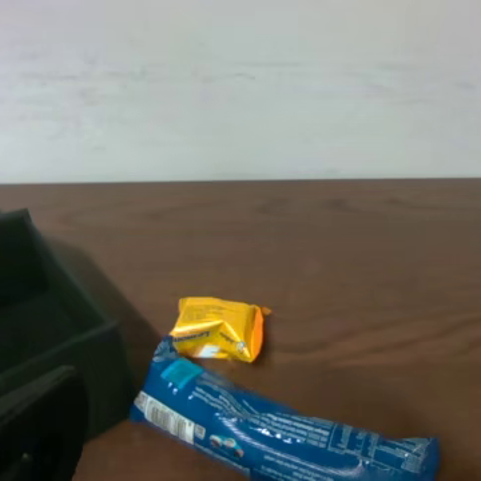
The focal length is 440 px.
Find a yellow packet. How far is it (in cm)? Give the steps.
Location: (215, 332)
Edge pixels: (177, 322), (263, 337)
Apparent span = √((263 - 177)² + (337 - 322)²) = 87 px
Real span ≈ 6.2 cm
Depth = focal length × real span / apparent span = 440 × 6.2 / 87 = 31.4 cm
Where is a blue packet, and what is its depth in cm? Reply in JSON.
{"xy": [278, 445], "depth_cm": 22.2}
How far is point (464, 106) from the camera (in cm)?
57.7
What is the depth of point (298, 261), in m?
0.433
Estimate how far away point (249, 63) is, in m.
0.541
